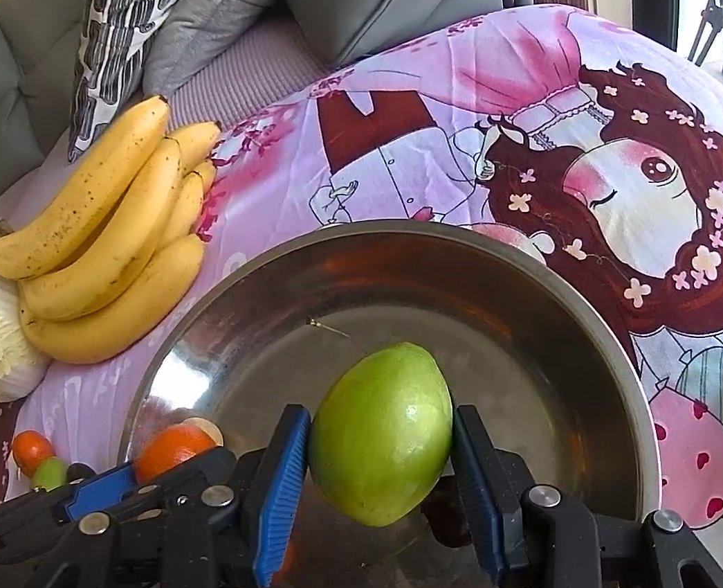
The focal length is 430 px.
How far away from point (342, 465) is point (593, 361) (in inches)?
3.79

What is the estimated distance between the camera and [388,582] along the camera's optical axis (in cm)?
14.5

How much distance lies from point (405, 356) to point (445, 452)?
2.9 cm

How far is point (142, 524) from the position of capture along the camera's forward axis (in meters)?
0.071

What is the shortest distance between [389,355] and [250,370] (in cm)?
12.2

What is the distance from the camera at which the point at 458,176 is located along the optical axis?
0.782 ft

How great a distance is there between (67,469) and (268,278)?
0.623ft

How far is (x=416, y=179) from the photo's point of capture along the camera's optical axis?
0.251m

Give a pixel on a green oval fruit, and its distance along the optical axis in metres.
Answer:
(382, 439), 0.102 metres

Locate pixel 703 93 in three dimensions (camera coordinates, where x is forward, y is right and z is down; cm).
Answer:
(20.1, 23.7, -14.3)

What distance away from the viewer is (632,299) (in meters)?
0.162

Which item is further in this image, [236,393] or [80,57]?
[80,57]

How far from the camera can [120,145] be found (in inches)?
9.10

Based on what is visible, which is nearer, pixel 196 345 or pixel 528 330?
pixel 528 330

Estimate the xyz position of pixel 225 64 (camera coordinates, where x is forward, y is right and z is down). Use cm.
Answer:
(47.3, -17.7, -29.7)

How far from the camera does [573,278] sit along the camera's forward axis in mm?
178

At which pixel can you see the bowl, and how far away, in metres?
[437,238], 0.182 metres

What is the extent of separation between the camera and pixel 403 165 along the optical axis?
263 mm

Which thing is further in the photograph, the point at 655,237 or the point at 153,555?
the point at 655,237
